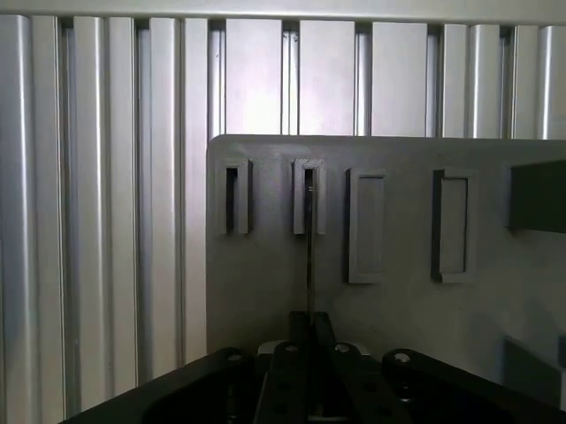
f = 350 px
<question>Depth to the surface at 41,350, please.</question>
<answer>Around 7.4 in.</answer>
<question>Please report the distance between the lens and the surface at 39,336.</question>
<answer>Around 7.4 in.</answer>
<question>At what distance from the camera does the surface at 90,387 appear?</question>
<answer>Around 7.4 in.</answer>
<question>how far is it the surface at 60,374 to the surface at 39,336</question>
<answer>Around 0.9 in.</answer>
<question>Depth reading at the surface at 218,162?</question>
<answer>Around 6.3 in.</answer>
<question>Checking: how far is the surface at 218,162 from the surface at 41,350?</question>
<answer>Around 5.7 in.</answer>
